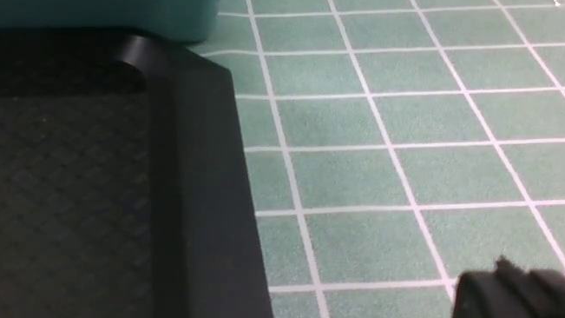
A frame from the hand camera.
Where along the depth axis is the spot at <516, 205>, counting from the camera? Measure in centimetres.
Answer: Approx. 35.0 cm.
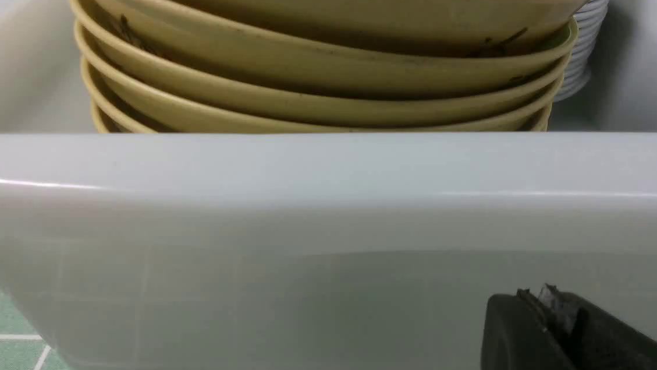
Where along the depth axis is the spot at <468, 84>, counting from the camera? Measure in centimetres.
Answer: Approx. 16.2 cm.
